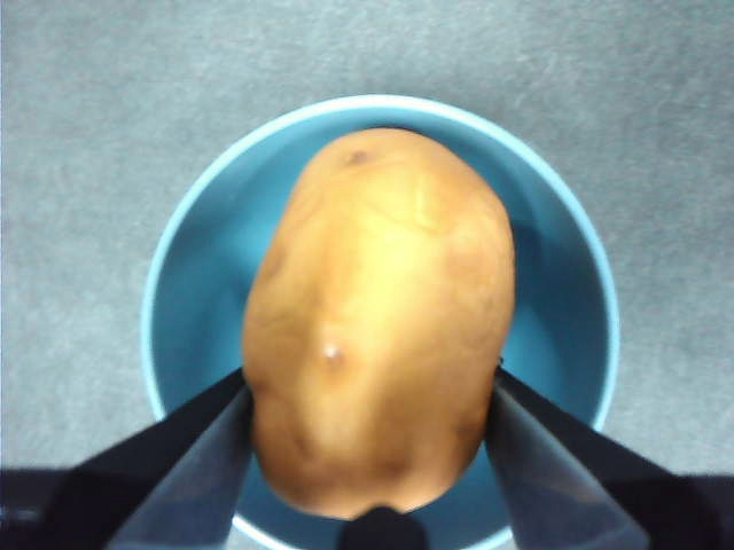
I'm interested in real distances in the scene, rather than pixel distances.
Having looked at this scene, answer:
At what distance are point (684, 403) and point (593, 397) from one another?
76mm

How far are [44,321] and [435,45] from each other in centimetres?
18.2

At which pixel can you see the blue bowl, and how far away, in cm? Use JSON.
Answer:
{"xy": [195, 264], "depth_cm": 14.8}

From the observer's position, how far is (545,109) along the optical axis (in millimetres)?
183

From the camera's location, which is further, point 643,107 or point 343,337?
point 643,107

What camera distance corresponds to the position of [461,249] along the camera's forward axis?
9.9cm

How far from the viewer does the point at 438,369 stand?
0.096 m

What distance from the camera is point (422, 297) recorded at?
94mm

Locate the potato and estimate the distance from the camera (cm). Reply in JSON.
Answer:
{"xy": [379, 321], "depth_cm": 9.1}

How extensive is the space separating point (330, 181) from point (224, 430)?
53mm

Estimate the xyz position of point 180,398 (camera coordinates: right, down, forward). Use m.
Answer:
(-0.053, 0.034, 0.141)

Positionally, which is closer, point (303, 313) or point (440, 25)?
point (303, 313)

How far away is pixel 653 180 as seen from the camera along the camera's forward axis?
7.05 inches

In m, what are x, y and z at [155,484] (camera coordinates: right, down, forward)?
(-0.032, 0.031, 0.076)

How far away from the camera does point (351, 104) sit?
135mm

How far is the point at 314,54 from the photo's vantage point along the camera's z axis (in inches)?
7.52

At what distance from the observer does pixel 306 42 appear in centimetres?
19.1

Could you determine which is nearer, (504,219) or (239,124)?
(504,219)

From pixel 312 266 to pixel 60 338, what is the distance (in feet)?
0.507
